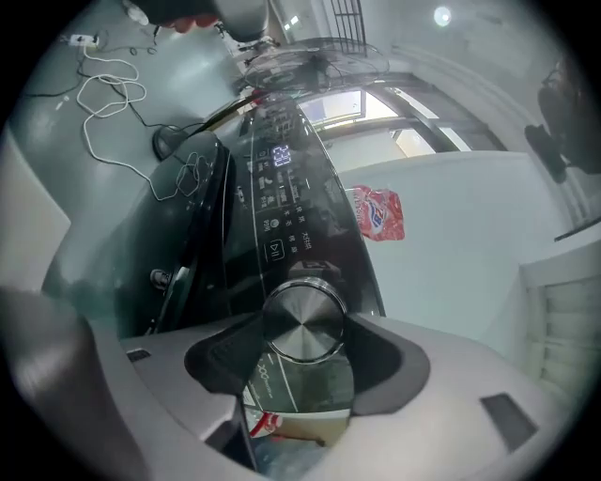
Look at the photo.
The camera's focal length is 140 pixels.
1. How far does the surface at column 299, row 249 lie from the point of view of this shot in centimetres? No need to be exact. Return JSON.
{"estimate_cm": 13}
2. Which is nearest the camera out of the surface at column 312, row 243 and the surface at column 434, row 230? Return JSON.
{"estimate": "surface at column 312, row 243"}
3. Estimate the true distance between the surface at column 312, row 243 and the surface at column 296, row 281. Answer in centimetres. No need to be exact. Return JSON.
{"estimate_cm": 4}
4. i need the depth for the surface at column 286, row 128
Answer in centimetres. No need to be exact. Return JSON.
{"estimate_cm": 19}
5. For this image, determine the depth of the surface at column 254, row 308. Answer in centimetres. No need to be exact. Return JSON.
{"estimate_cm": 12}
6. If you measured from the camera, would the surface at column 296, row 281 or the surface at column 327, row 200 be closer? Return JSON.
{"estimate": "surface at column 296, row 281"}
